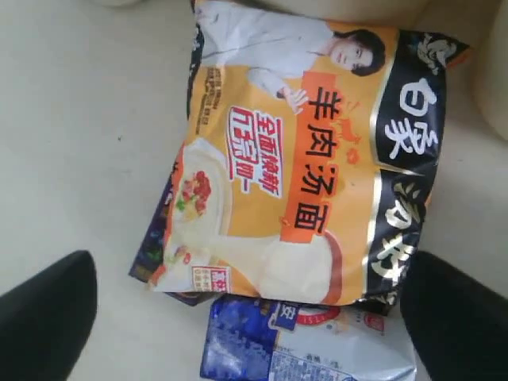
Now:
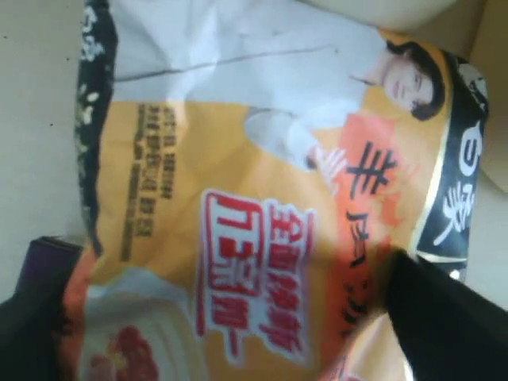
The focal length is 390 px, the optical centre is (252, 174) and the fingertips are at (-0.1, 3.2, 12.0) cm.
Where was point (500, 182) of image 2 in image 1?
[501, 130]
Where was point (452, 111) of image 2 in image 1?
[392, 71]
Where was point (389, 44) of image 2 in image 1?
[336, 32]
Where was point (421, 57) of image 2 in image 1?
[367, 38]
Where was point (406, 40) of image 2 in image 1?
[355, 29]
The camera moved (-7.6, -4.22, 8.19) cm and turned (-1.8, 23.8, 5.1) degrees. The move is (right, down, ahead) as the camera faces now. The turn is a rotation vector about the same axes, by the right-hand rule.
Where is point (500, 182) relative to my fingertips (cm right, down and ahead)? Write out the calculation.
Match in image 1: (501, 130)
Lens distortion: small
With the camera's turn undone = (501, 130) rotated by (1.8, -23.8, -5.1) degrees = (308, 112)
Shift in x = 308 - 500 = -192 px
Pixels from centre = 308 - 252 = 56 px
Depth = (focal length · move right - pixels from centre · move ahead) / shift = (390 · (-7.6) - 56 · 8.19) / (-192) = (-2964 - 458.64) / (-192) = -3422.64 / (-192) = 17.8 cm
Right of the camera = (x - centre x) · depth / focal length = (500 - 252) · 17.8 / 390 = 11.3 cm
Down from the camera = (y - centre y) · depth / focal length = (182 - 174) · 17.8 / 390 = 0.4 cm
Offset = (right, down, depth) - fingertips = (11.3, 0.4, 17.8) - (-0.1, 3.2, 12.0) = (11.4, -2.8, 5.8) cm
Between the fingers? no
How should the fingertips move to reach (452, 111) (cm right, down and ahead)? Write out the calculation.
Match in image 1: (392, 71)
Lens distortion: small
With the camera's turn undone = (392, 71) rotated by (1.8, -23.8, -5.1) degrees = (215, 59)
Shift in x = 215 - 452 = -237 px
Pixels from centre = 215 - 252 = -37 px
Depth = (focal length · move right - pixels from centre · move ahead) / shift = (390 · (-7.6) - (-37) · 8.19) / (-237) = (-2964 - (-303.03)) / (-237) = -2660.97 / (-237) = 11.2 cm
Right of the camera = (x - centre x) · depth / focal length = (452 - 252) · 11.2 / 390 = 5.7 cm
Down from the camera = (y - centre y) · depth / focal length = (111 - 174) · 11.2 / 390 = -1.8 cm
Offset = (right, down, depth) - fingertips = (5.7, -1.8, 11.2) - (-0.1, 3.2, 12.0) = (5.8, -5.0, -0.8) cm
Between the fingers? no
